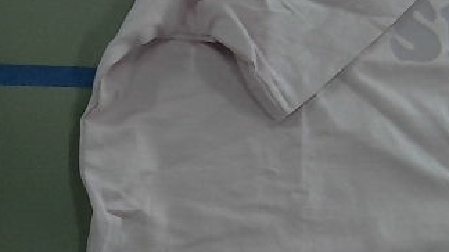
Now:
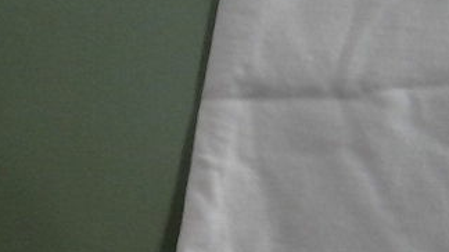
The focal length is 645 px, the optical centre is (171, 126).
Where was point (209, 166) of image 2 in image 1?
out of view
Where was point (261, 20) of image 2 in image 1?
out of view
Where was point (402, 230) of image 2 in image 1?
out of view
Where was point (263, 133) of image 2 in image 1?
out of view
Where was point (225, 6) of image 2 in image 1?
out of view
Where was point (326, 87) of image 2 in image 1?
out of view
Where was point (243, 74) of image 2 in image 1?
out of view
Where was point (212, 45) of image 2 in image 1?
out of view
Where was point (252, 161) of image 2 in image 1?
out of view
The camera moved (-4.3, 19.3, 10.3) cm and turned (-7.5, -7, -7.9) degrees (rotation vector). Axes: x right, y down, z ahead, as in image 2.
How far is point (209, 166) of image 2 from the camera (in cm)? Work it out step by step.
Same point in image 1: out of view, so can't triangulate
Estimated depth ≈ 16.5 cm
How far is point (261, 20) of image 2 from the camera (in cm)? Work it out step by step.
Same point in image 1: out of view, so can't triangulate
Estimated depth ≈ 16.8 cm
